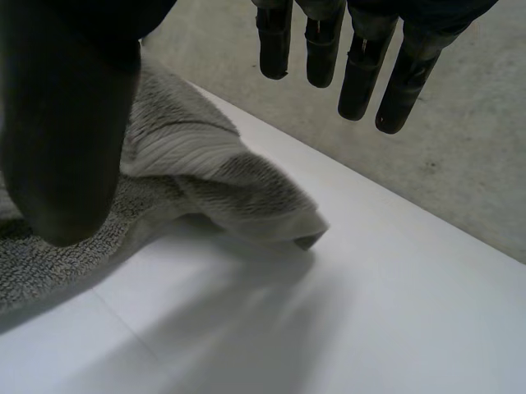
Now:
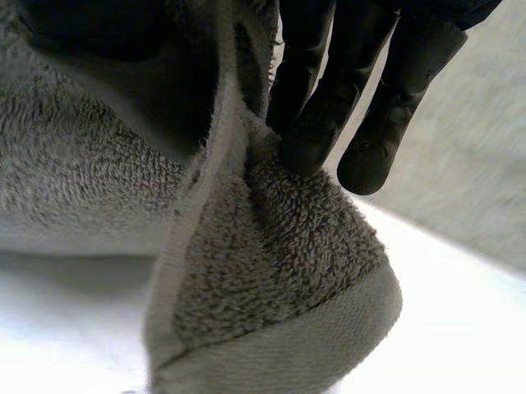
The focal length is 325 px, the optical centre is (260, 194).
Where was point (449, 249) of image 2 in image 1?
[499, 258]
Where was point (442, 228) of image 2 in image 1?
[491, 234]
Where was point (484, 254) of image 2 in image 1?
out of view
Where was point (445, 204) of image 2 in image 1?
[497, 209]
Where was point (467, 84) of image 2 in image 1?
out of view
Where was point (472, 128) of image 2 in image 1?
out of view
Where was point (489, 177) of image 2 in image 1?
out of view
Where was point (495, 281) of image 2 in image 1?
out of view
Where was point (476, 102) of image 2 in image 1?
out of view
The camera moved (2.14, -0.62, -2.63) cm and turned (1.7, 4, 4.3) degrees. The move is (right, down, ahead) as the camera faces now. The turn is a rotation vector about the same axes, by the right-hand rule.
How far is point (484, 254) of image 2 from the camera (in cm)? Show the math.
In image 1: out of view, so can't triangulate
Estimated depth ~ 56.8 cm
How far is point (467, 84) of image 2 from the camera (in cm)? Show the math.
In image 1: out of view, so can't triangulate
Estimated depth ~ 52.8 cm
